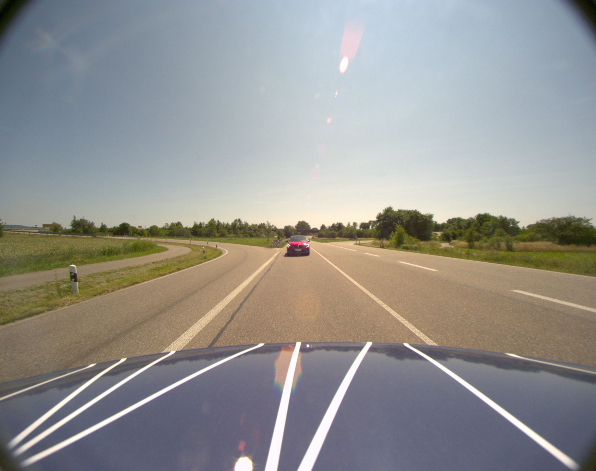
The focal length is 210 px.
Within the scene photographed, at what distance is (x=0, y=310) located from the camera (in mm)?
5794

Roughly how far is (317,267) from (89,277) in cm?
1023

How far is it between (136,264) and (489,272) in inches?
760

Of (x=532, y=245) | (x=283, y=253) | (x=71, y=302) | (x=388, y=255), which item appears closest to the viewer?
(x=71, y=302)

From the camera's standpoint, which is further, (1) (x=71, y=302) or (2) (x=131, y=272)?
(2) (x=131, y=272)

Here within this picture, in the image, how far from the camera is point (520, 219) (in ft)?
223

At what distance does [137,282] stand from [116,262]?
8.37 m

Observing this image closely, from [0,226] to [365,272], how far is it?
3565 inches

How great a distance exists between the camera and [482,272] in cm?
832

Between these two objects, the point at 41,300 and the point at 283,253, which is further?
the point at 283,253

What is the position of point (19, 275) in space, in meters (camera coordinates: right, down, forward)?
(-12.83, 1.74, 9.61)

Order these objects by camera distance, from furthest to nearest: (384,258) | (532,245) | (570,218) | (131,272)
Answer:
1. (570,218)
2. (532,245)
3. (384,258)
4. (131,272)

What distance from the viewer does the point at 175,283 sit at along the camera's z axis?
8075 mm

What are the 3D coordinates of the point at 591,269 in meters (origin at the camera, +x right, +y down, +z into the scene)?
(14.88, 1.60, 10.63)

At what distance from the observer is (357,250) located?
2084cm

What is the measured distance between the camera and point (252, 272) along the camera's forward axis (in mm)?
9993

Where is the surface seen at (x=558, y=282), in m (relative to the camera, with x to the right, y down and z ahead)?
(8.25, 1.40, 6.65)

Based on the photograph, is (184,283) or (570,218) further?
(570,218)

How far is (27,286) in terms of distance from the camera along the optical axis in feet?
26.0

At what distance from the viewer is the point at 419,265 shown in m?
10.6

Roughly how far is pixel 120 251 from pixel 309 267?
17.0 m

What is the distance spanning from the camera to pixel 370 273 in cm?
873

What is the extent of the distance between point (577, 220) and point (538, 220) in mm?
5053
